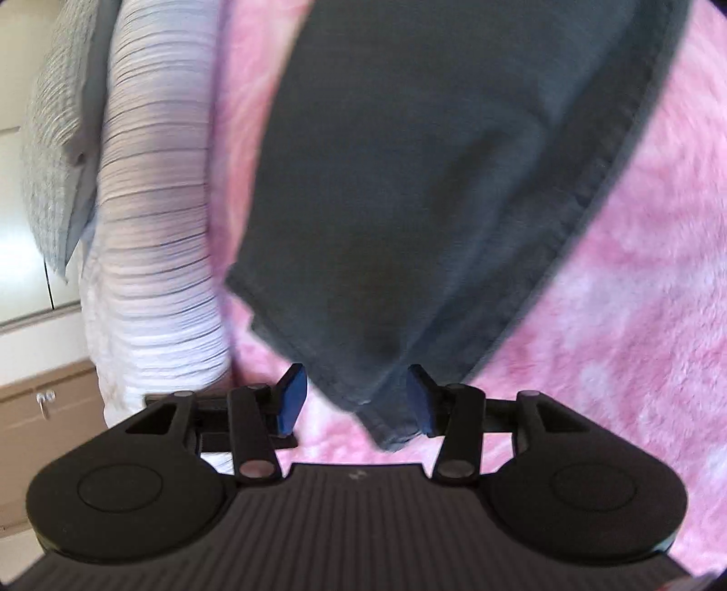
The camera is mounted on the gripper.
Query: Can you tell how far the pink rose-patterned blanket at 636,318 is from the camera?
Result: 114 mm
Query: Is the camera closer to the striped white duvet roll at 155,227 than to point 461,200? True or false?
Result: false
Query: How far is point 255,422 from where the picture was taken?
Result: 83 mm
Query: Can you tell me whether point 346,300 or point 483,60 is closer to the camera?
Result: point 483,60
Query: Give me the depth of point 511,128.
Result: 129 mm
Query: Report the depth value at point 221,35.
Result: 243 mm
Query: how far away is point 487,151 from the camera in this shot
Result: 138 mm
